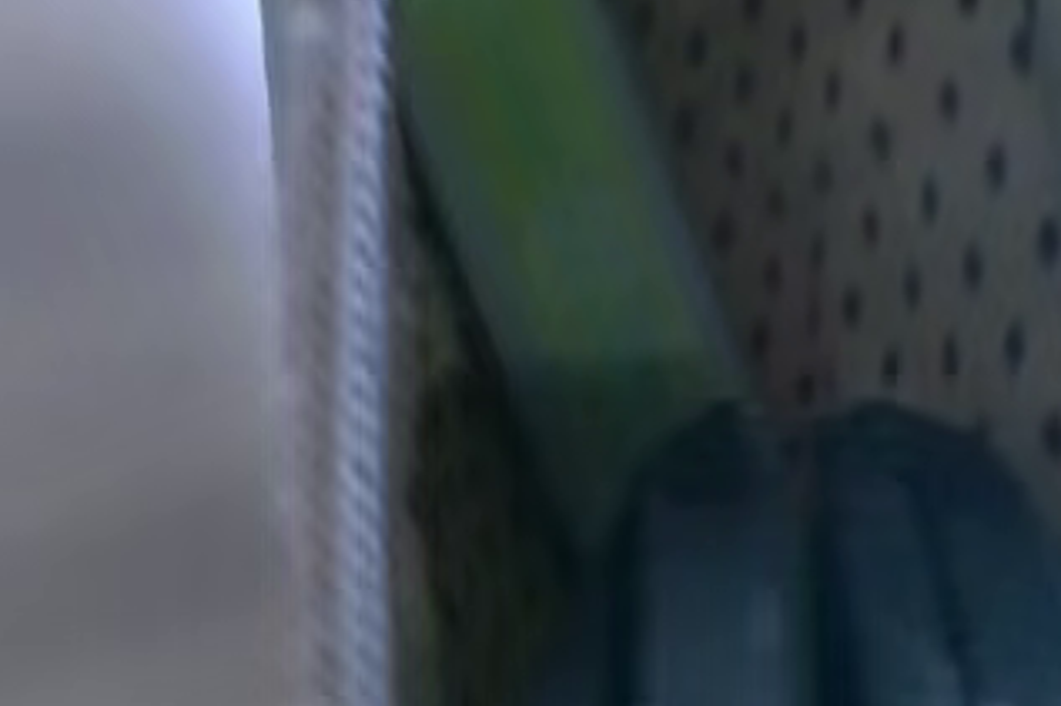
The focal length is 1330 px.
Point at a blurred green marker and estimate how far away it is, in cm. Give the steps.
Pixel: (547, 189)
Edge pixels: (444, 225), (654, 147)
Size in the image = √((654 − 444)² + (225 − 147)²) = 224 px
True size ≈ 1.9 cm
Depth = focal length × true size ÷ size in the image = 1330 × 1.9 ÷ 224 = 11.3 cm
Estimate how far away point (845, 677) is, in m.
0.063
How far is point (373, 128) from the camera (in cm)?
6.5
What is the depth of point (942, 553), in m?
0.070
